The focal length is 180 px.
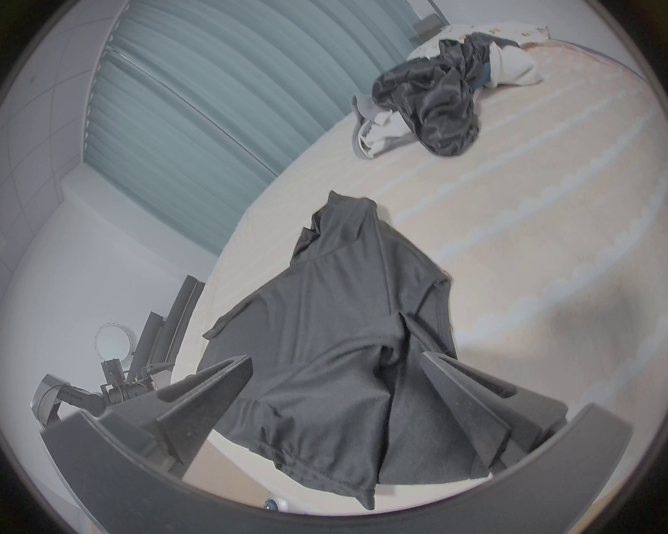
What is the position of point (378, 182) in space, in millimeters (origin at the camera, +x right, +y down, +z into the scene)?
(76, -145, 296)

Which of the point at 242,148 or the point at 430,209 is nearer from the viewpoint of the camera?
the point at 430,209

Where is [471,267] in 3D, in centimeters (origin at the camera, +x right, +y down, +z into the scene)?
(11.6, 0.0, 13.4)

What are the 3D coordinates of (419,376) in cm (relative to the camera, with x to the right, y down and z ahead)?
(6.1, 7.8, 11.2)

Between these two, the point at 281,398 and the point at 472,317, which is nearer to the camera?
the point at 472,317

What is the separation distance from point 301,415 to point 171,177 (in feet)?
7.564

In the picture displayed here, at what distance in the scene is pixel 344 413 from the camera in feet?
0.419

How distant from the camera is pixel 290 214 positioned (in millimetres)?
529

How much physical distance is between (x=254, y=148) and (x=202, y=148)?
511mm

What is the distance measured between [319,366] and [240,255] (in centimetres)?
68.3

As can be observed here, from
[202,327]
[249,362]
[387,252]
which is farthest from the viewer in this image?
[202,327]

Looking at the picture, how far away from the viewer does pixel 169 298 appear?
5.808 ft

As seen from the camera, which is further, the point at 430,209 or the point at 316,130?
the point at 316,130

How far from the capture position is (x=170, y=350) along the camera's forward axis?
1522 millimetres

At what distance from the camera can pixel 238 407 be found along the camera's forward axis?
21.6cm

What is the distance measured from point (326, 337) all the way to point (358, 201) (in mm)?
197

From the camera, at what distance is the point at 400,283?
169mm

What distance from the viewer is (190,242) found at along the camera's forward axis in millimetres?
2066

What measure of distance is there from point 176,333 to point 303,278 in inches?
92.38

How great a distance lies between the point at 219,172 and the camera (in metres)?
1.452

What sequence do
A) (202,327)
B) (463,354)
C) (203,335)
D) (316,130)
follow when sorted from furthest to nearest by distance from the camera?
1. (316,130)
2. (202,327)
3. (203,335)
4. (463,354)

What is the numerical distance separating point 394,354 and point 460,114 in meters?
0.322

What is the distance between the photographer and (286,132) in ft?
4.045
